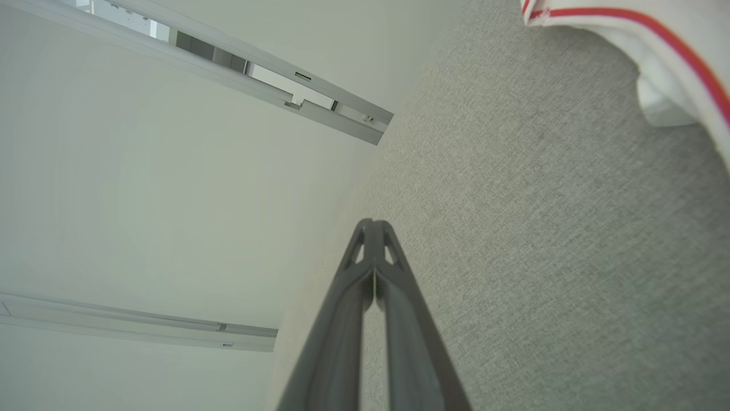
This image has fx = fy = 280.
Tell me if point x=550, y=146 is farther away than point x=243, y=228. Answer: No.
Say the depth of point x=315, y=197. [centimetres] A rough figure will do. Don't use digits. Answer: Eighty centimetres.
I need to know which of point x=134, y=120 and point x=441, y=127 is farther from the camera. Answer: Point x=134, y=120.
What depth would a depth sensor at the camera report for point x=288, y=156 (centimetres)? A rough figure will do. Don't use digits. Answer: Seventy-one centimetres.
